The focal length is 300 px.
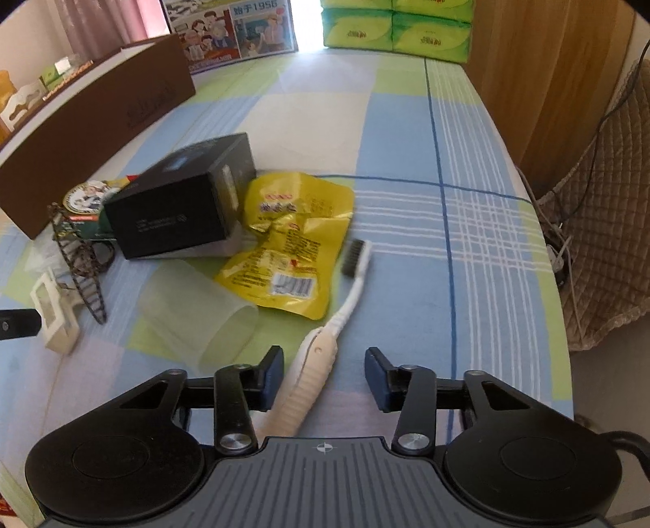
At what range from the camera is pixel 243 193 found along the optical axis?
21.9 centimetres

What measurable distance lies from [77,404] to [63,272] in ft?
0.455

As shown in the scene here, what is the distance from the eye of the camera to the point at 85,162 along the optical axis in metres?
0.299

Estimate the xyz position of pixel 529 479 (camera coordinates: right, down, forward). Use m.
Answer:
(0.039, 0.038, 0.038)

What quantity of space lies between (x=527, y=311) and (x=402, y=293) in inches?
3.80

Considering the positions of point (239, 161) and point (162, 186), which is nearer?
point (162, 186)

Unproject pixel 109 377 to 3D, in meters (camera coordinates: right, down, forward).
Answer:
(-0.162, 0.074, 0.181)

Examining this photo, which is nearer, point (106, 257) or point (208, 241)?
point (208, 241)

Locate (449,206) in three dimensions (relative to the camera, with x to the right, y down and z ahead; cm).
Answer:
(10.6, -6.2, 23.4)

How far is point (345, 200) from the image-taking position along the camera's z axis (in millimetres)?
233

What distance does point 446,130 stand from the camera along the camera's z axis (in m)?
0.288

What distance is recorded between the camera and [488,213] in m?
0.228

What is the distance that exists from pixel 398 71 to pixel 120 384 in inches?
20.17

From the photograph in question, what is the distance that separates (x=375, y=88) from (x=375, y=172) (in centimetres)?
18.1

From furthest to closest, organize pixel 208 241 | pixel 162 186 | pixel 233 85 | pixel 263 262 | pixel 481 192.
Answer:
pixel 233 85 > pixel 481 192 > pixel 263 262 > pixel 208 241 > pixel 162 186

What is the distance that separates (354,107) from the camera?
0.319 m

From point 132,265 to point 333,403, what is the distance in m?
0.205

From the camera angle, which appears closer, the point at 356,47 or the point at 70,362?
the point at 70,362

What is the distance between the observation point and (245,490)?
0.043 meters

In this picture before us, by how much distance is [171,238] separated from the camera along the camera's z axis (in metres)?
0.172

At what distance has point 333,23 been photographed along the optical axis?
0.399 metres

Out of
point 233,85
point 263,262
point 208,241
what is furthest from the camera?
point 233,85

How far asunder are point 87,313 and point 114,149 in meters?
0.257
